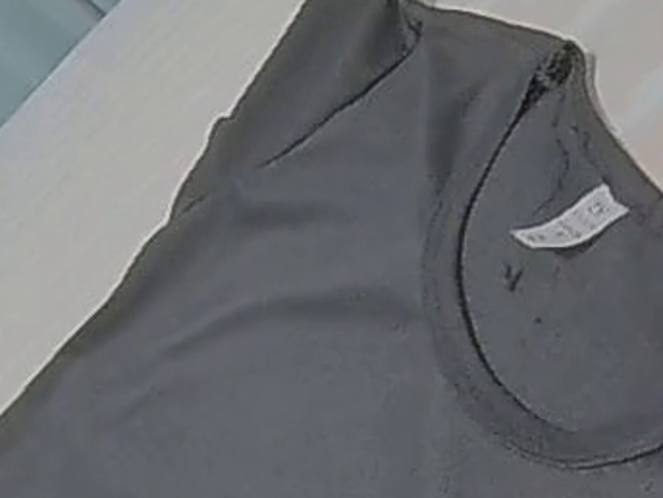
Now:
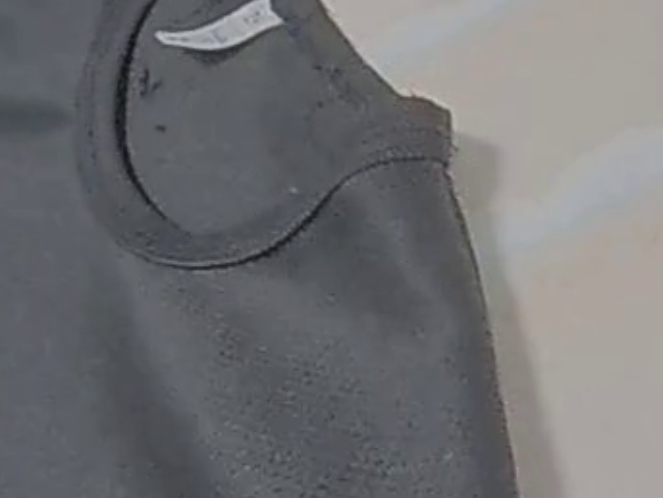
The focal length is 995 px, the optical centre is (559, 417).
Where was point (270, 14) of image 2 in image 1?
[614, 205]
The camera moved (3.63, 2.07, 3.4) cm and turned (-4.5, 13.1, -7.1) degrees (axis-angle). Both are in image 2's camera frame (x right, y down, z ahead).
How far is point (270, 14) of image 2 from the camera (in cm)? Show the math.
Match in image 1: (614, 205)
Lens distortion: too large to triangulate
Depth by eye: about 24.0 cm
